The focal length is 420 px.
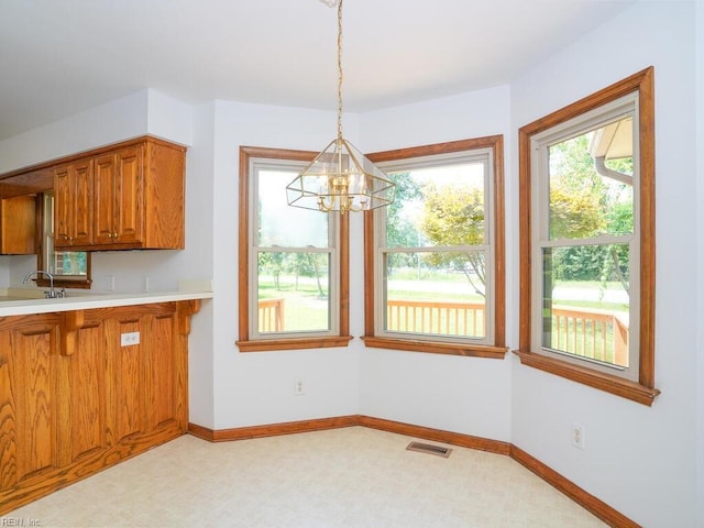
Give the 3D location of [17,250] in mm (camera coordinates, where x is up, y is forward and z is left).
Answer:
(145, 4457, 3521)

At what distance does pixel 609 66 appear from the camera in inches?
83.3

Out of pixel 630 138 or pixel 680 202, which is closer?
pixel 680 202

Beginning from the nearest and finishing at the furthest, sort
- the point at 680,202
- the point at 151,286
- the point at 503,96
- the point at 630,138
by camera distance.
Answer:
the point at 680,202 → the point at 630,138 → the point at 503,96 → the point at 151,286

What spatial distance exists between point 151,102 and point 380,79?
1.61m

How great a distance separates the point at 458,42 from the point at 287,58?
99 cm

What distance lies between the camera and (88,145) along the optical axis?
10.8ft

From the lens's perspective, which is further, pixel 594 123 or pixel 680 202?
pixel 594 123

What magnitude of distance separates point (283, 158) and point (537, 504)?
9.00 feet

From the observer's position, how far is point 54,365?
8.02 ft

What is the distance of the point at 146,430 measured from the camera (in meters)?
2.93

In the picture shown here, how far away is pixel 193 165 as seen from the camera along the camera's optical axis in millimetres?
3221

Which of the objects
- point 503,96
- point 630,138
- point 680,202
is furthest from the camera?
point 503,96

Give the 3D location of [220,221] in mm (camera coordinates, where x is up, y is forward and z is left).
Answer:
(310, 3105, 963)

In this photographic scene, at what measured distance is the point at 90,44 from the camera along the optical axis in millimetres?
2355

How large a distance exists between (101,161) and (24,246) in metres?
2.07

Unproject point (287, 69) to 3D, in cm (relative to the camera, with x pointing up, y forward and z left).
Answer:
(122, 266, 40)

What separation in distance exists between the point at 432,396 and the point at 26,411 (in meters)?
2.49

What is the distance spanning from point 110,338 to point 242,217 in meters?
1.19

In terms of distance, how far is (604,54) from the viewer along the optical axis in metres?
2.14

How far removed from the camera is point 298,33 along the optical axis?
2.26m

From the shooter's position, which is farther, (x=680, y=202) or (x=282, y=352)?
(x=282, y=352)

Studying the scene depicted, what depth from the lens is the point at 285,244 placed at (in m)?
3.29
